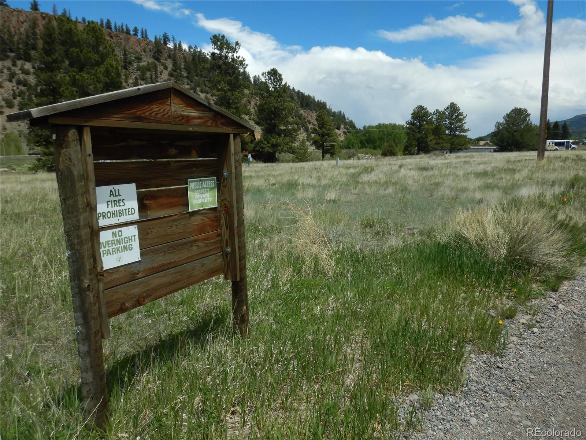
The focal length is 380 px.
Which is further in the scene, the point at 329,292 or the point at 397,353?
the point at 329,292

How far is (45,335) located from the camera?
361cm

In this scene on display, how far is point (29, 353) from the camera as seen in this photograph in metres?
2.82

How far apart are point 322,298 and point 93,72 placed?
26069 mm

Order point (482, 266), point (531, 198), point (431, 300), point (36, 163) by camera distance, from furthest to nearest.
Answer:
point (36, 163) > point (531, 198) > point (482, 266) > point (431, 300)

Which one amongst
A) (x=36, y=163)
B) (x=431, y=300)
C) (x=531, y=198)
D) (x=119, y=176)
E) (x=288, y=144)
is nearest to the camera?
(x=119, y=176)

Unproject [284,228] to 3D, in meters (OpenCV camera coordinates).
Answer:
(-0.17, 0.17, 7.89)

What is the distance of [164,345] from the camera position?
3.39 metres

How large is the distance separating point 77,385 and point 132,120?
1.96 metres

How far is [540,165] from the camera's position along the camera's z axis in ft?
67.7

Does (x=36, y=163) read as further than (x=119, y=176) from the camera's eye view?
Yes

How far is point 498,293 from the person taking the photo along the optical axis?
476 cm

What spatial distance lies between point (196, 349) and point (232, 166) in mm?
1585

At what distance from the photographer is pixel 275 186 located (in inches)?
635

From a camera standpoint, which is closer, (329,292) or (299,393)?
(299,393)

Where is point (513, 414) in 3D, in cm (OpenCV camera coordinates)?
(156, 137, 269)

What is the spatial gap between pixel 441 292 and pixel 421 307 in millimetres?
559

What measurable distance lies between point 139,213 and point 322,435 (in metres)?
1.85

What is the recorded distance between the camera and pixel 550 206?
29.7 ft

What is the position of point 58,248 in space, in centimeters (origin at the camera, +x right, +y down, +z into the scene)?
(-369, 45, 598)

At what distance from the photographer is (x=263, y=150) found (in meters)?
48.9

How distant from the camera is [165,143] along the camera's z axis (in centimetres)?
283

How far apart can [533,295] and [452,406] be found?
2.76 m
